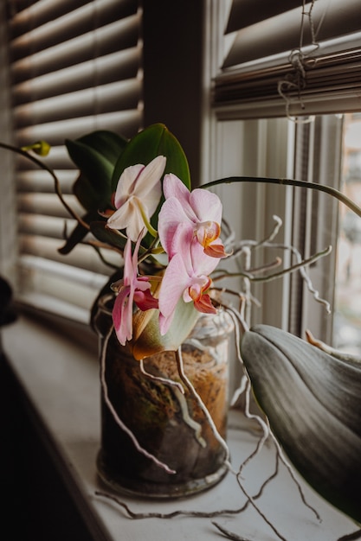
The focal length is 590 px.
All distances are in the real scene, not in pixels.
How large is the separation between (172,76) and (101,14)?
0.96 ft

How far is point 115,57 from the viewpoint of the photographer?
1095 millimetres

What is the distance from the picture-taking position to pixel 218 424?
2.36 feet

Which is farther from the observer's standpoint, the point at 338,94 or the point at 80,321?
the point at 80,321

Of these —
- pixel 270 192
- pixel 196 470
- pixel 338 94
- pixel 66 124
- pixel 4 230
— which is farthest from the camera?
pixel 4 230

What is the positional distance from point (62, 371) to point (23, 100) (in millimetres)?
731

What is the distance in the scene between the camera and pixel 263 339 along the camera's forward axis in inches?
19.3

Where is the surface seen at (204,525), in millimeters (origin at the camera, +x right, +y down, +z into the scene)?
(27, 289, 671)

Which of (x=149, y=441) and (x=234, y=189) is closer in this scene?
(x=149, y=441)

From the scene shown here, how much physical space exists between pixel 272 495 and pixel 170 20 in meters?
0.67

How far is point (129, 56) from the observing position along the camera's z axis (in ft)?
3.44

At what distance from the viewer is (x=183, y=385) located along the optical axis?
665mm

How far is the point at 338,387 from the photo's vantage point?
17.9 inches

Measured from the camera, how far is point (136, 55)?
1022 mm

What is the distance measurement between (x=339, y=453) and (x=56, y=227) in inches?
43.4

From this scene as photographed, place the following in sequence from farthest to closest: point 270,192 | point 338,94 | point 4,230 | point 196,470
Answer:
point 4,230 > point 270,192 > point 196,470 > point 338,94

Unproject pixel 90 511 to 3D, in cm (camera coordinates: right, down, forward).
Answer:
(-11, 30, 73)

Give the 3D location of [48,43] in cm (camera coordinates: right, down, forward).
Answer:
(-30, -51, 133)

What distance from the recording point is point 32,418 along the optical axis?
1.11m

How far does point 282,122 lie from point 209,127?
103mm

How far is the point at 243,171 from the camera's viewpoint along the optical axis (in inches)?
34.4

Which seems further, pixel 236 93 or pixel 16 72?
pixel 16 72

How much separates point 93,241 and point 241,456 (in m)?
0.35
